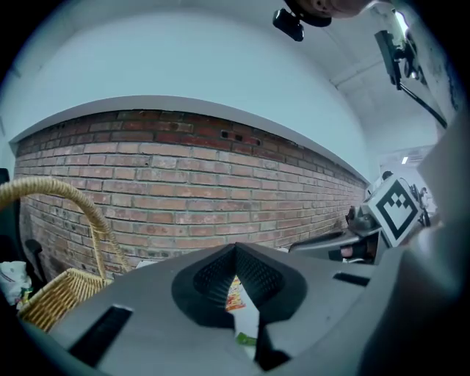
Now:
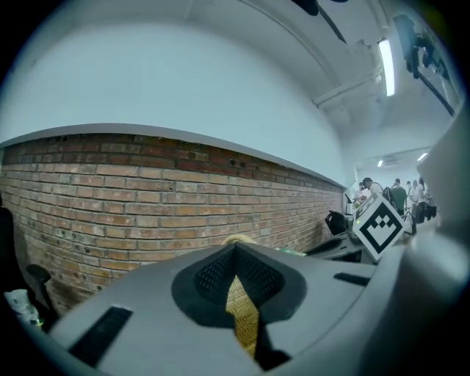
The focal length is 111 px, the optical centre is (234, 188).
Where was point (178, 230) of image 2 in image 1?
[152, 212]
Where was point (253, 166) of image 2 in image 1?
[254, 140]
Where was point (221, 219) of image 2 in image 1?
[205, 204]
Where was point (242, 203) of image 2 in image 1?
[236, 186]
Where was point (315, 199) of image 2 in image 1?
[335, 191]
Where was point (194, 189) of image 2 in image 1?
[173, 165]
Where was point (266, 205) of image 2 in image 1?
[271, 191]
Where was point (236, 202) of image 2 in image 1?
[228, 183]
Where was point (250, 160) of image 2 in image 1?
[250, 133]
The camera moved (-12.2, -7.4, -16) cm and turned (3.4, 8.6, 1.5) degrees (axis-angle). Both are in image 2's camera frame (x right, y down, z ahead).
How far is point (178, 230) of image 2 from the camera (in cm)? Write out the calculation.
Match in image 1: (152, 212)
Lens distortion: too large to triangulate
Depth: about 50.4 cm
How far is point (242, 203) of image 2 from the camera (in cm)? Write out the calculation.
Match in image 1: (236, 186)
Lens distortion: small
Without the rotation = (236, 186) rotated by (-3.4, -8.6, -1.5) degrees = (219, 193)
Shift in x = 219 - 242 = -23 px
Pixels from centre = 219 - 234 = -15 px
Depth = (focal length * move right - pixels from centre * move ahead) / shift = (111 * (-12.2) - (-15) * (-16)) / (-23) = (-1354.2 - 240) / (-23) = -1594.2 / (-23) = 69.3 cm
